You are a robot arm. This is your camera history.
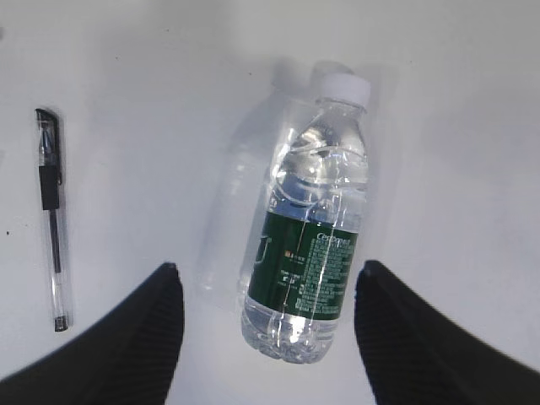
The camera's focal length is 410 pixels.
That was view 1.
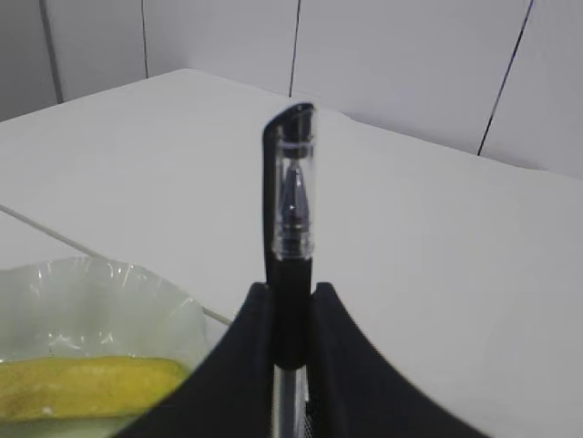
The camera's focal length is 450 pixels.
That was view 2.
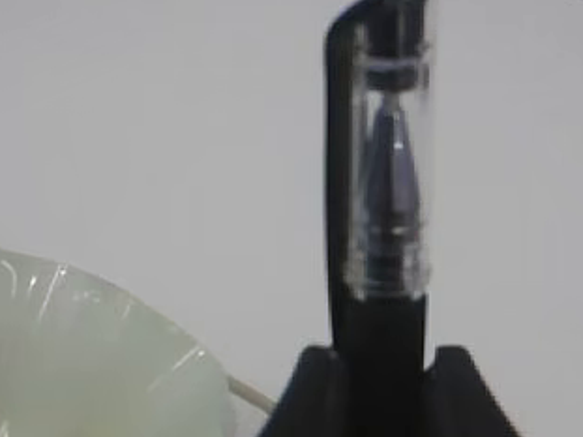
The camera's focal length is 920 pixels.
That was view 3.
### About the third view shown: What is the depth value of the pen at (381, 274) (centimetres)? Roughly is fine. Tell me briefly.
Looks like 11 cm.

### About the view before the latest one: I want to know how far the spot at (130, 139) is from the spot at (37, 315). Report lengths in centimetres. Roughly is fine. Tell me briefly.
Roughly 40 cm in a straight line.

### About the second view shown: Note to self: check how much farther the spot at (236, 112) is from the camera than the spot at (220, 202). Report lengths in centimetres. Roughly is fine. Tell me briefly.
Approximately 28 cm.

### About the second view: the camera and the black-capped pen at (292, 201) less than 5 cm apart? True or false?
False.

